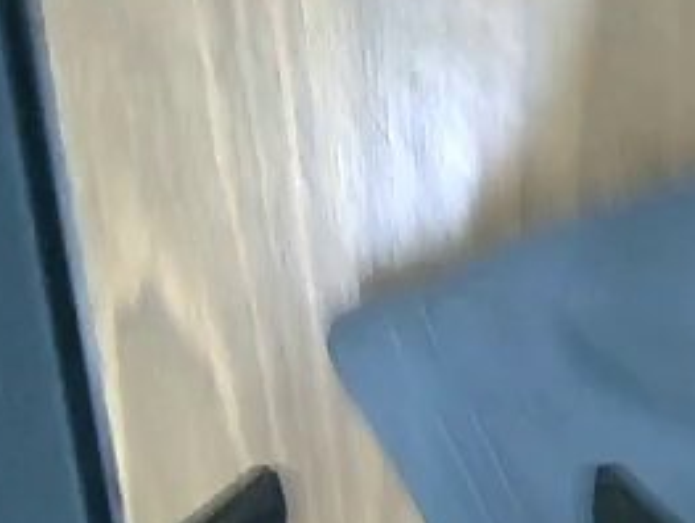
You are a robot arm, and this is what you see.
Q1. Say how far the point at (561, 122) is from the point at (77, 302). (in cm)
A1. 11.3 centimetres.

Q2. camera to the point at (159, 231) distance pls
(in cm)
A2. 22.1 centimetres.

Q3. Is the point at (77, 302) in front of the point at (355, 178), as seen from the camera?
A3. Nope.

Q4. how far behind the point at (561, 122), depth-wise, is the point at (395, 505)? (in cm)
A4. 4.1 centimetres.

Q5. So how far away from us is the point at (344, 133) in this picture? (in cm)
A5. 20.0 centimetres.

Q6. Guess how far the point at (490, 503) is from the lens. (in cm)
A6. 21.9 centimetres.

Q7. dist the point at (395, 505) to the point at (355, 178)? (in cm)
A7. 7.5 centimetres.

